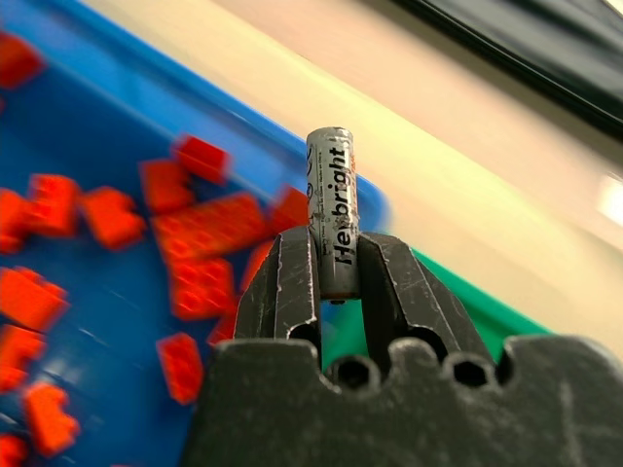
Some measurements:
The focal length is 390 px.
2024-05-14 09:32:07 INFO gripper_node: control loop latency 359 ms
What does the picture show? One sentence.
A dark gripper holds a small silvery battery above a blue bin of red toy bricks and a green bin on a pale surface.

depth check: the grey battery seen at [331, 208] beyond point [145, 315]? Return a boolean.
false

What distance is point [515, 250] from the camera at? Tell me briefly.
Roughly 0.29 m.

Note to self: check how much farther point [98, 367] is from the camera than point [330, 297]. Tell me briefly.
Looks like 0.10 m.

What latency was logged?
359 ms

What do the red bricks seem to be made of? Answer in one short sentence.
They seem to be made of plastic.

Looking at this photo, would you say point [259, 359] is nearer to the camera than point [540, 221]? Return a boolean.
true

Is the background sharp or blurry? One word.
Blurry

